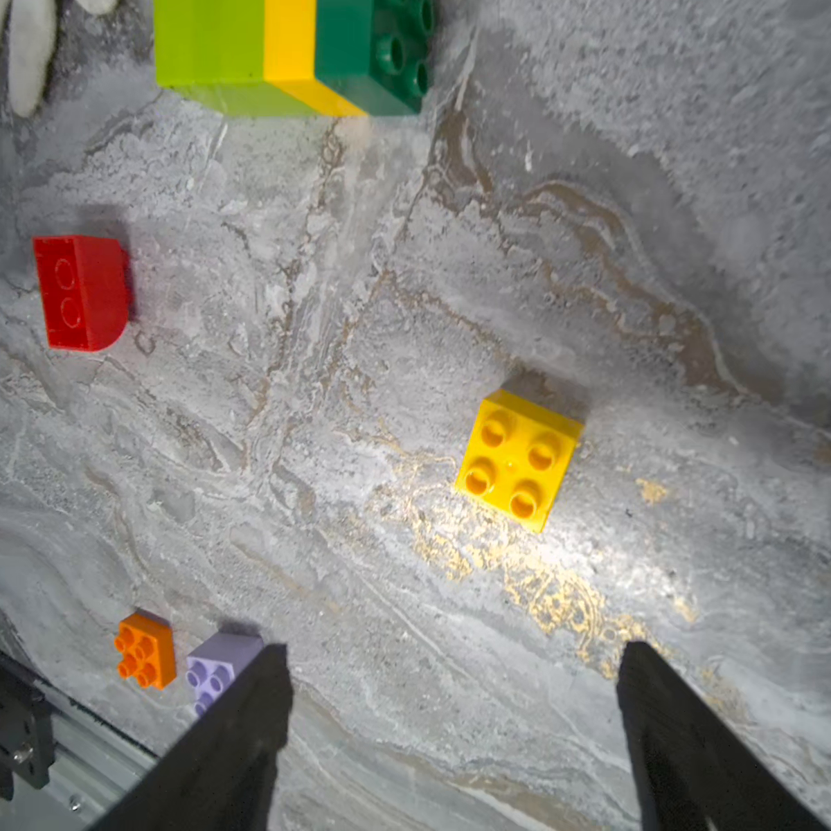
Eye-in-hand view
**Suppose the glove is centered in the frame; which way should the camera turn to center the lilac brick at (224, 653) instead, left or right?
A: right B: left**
A

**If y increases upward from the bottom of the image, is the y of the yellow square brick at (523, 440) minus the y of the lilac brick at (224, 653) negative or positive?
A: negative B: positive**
B

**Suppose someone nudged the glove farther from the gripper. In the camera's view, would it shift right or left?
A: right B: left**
B

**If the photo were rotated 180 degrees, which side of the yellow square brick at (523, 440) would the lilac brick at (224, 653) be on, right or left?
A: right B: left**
A

